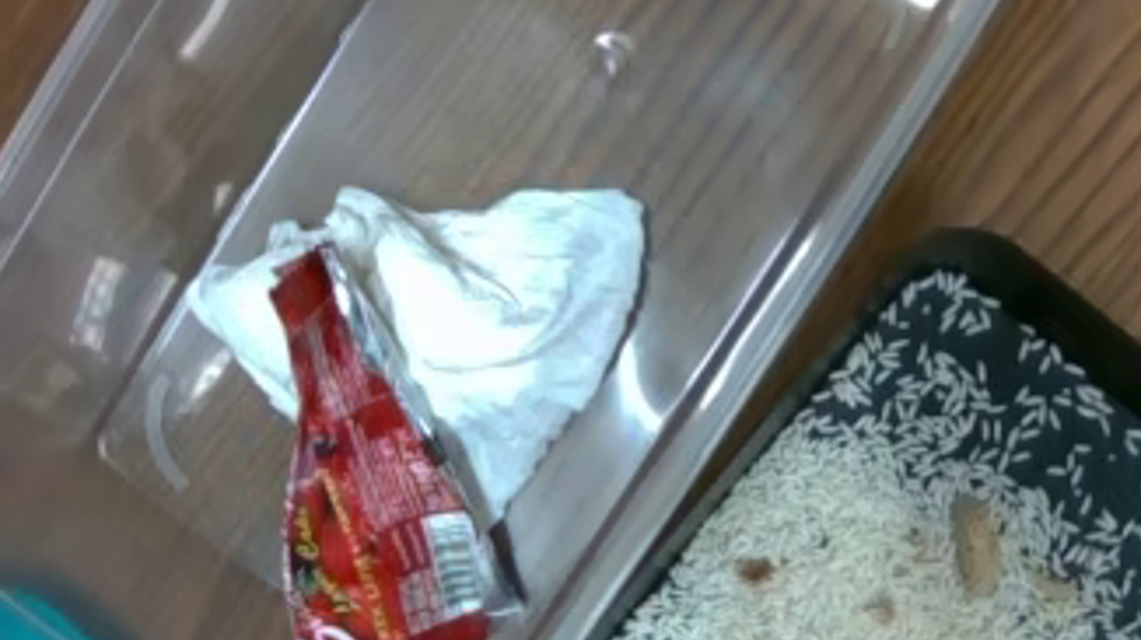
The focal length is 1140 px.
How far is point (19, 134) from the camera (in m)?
0.278
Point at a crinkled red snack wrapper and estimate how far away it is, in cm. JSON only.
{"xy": [393, 582], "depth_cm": 34.3}
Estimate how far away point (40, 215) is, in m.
0.292
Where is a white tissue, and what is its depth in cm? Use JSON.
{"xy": [502, 285], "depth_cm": 34.7}
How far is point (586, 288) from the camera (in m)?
0.350
